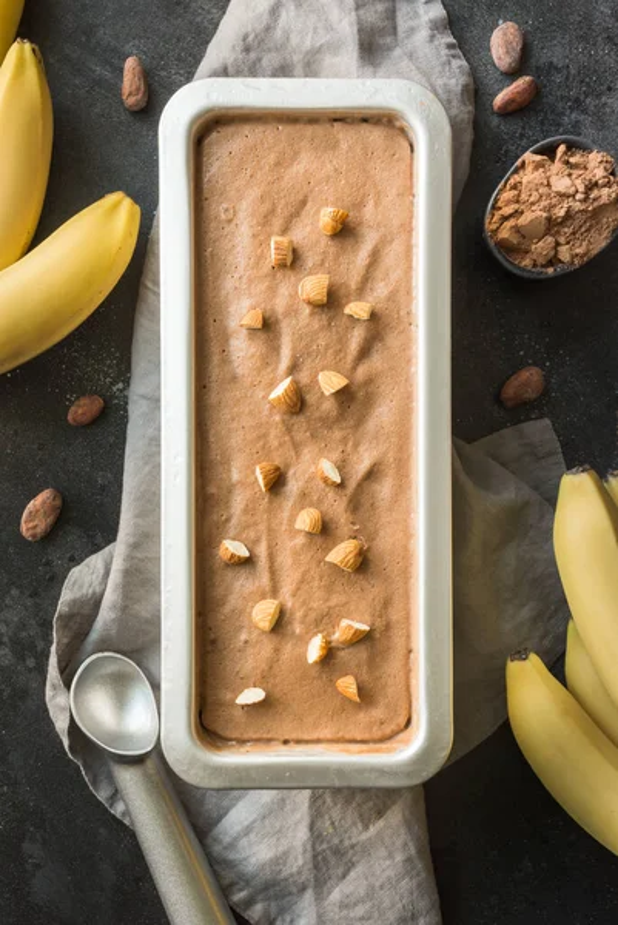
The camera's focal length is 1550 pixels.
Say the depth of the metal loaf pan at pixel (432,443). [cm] about 63.3 cm
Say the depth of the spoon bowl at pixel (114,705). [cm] about 70.3 cm
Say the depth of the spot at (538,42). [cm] about 73.5 cm
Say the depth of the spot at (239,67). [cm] about 70.5 cm
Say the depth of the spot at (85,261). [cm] about 68.7 cm
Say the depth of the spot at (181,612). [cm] about 63.2 cm
